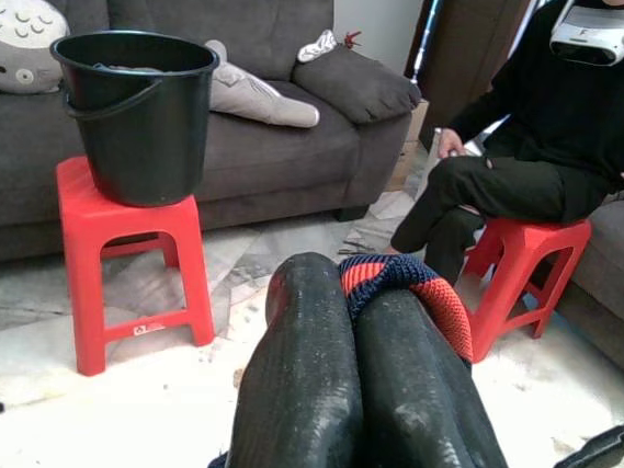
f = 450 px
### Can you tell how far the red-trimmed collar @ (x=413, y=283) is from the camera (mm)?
77 mm.

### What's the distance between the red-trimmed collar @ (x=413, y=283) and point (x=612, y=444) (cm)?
36.0 cm.

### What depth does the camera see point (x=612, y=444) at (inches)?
13.0 in.

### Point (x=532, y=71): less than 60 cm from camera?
No.

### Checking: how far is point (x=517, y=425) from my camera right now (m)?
1.138 m.

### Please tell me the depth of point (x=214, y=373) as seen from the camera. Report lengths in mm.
1099 mm.

